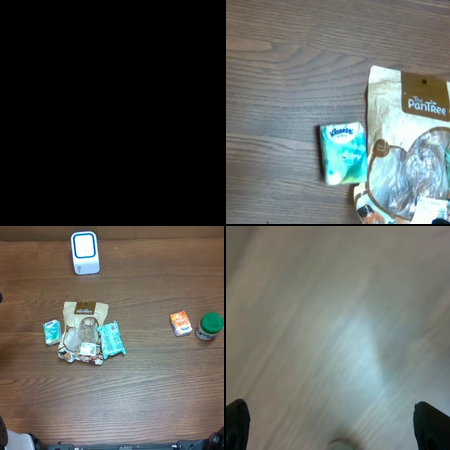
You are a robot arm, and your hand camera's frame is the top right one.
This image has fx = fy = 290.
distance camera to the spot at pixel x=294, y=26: 38.9 cm
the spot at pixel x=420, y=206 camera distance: 38.6 cm
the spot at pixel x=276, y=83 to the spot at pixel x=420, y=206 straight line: 24.3 cm
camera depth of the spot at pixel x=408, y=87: 41.6 cm
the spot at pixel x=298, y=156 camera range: 37.7 cm
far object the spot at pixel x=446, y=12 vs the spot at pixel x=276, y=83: The spot at pixel x=446, y=12
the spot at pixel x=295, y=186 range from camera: 37.3 cm
